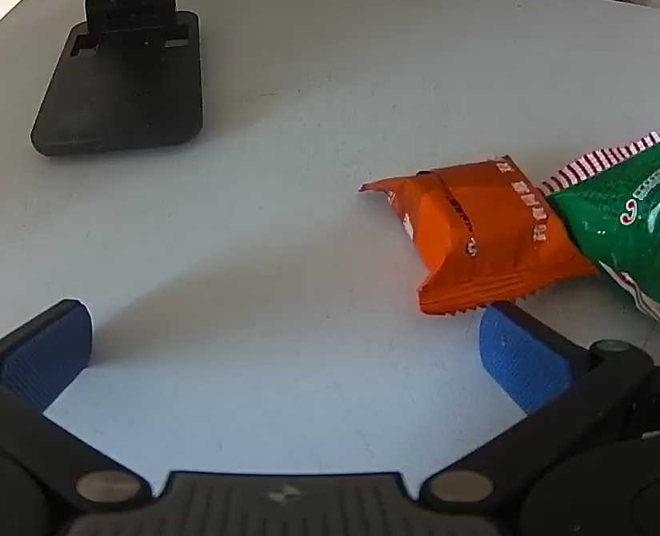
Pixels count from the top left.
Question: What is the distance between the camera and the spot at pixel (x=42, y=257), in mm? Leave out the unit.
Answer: 174

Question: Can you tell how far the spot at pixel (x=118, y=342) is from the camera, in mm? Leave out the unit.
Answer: 156

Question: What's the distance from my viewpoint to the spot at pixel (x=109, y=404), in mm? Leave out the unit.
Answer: 143

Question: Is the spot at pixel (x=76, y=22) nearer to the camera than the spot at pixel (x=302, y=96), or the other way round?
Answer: spot at pixel (x=302, y=96)

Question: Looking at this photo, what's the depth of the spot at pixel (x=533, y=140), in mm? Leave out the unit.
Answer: 228

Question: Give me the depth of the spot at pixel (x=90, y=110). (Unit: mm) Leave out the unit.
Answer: 213

